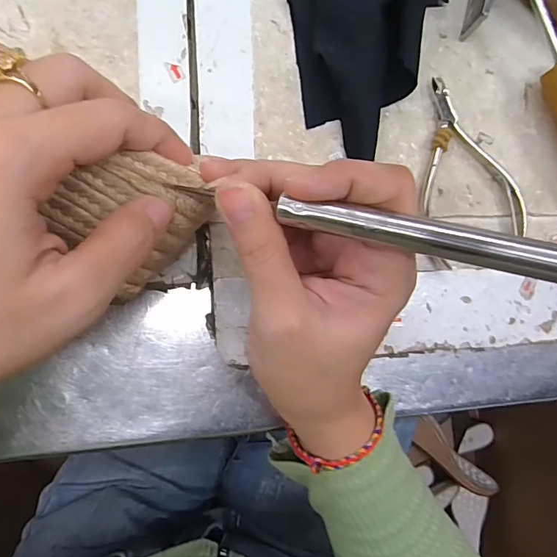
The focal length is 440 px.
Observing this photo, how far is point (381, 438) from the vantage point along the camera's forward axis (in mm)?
207

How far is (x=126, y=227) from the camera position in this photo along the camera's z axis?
0.523ft

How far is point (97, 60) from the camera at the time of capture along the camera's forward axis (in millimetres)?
224

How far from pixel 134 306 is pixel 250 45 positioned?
0.498 feet

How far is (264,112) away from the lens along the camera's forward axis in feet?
0.768

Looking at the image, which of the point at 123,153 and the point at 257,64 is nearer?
the point at 123,153

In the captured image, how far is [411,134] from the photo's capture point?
241 mm

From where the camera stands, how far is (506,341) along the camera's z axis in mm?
246

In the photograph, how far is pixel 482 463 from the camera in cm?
105.8

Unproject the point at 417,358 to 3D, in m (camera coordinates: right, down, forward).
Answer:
(0.081, 0.047, 0.257)

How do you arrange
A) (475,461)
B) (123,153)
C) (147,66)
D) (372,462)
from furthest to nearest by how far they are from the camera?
(475,461)
(147,66)
(372,462)
(123,153)

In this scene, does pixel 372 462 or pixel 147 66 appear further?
pixel 147 66

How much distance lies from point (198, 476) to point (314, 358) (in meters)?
0.292

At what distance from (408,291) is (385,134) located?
10.8 centimetres

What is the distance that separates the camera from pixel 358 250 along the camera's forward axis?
16.9 centimetres

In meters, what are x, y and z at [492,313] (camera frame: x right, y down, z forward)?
(0.121, 0.020, 0.246)

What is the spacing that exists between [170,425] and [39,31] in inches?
8.18

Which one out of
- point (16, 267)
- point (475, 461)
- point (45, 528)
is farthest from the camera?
point (475, 461)

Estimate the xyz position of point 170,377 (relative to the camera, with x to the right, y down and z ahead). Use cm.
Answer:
(-5.8, 5.3, 24.4)

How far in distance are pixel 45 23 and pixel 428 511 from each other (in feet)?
1.014

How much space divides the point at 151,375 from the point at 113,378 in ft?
0.063

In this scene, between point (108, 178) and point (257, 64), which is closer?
point (108, 178)

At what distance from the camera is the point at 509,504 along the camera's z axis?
3.177 feet
